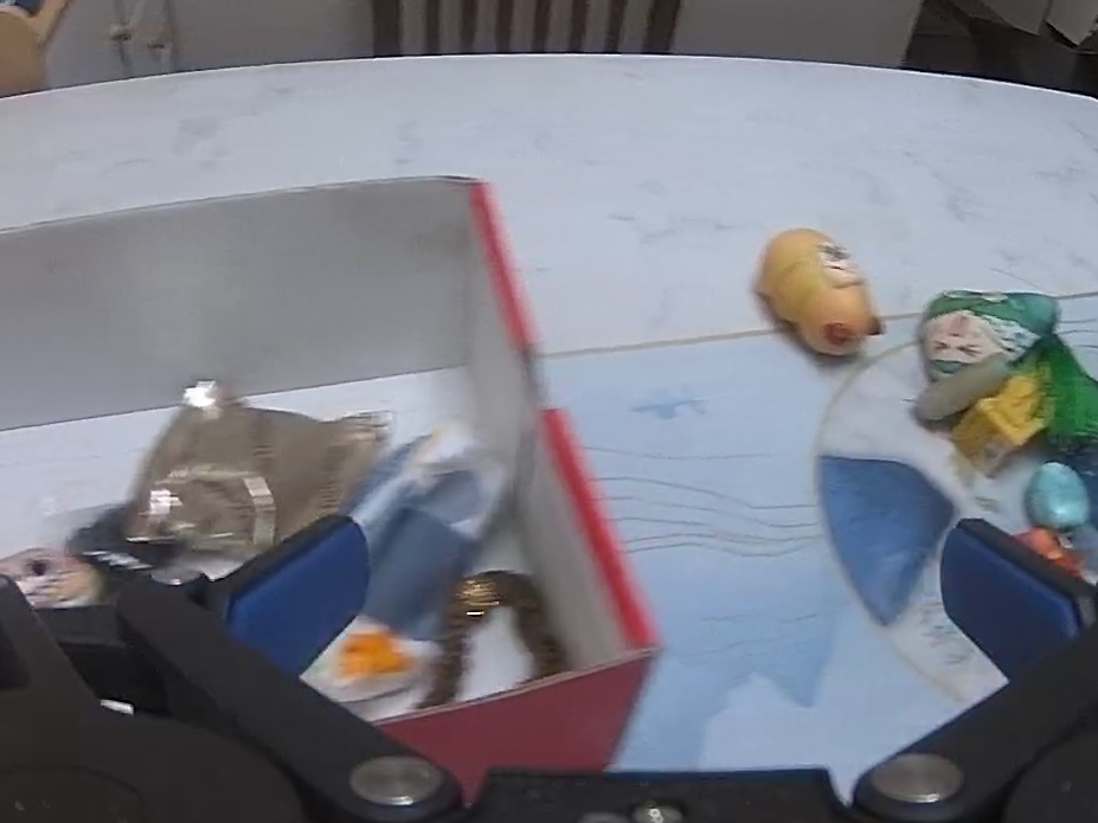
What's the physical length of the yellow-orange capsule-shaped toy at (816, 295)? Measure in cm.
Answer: 7.4 centimetres.
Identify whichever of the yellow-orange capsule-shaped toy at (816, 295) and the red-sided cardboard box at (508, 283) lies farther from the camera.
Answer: The yellow-orange capsule-shaped toy.
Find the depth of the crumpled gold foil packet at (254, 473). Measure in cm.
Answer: 29.3 centimetres.
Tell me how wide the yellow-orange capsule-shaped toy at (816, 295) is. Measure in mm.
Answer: 51 millimetres.
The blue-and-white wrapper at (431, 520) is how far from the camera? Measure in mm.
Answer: 294 millimetres.
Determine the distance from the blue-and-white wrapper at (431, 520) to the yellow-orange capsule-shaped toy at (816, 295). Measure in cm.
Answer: 23.0 centimetres.
